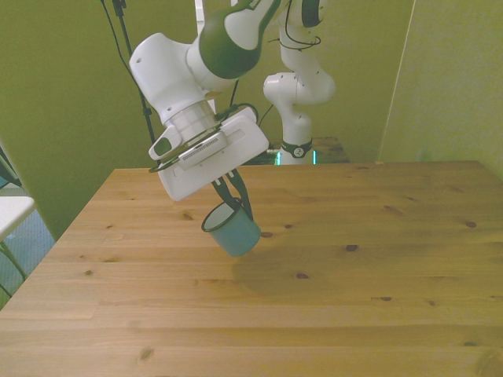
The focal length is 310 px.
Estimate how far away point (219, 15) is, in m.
0.469
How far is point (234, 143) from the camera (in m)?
0.532
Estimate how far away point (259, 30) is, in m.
0.503
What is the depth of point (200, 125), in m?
0.501
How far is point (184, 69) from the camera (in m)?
0.499
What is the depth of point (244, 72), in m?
0.491
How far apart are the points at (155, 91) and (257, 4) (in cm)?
22.9
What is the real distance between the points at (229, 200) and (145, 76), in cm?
24.8
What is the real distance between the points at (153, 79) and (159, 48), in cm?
4.9
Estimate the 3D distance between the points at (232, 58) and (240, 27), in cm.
4.7
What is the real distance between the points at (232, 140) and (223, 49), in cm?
14.6
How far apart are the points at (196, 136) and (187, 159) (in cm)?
5.5
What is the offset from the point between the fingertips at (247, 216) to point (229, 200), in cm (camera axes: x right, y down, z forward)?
-3.4, -3.0, -1.9
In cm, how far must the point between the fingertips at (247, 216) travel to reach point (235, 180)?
7.5
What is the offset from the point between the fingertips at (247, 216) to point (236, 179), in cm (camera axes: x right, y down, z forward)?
-2.1, -6.9, -2.6
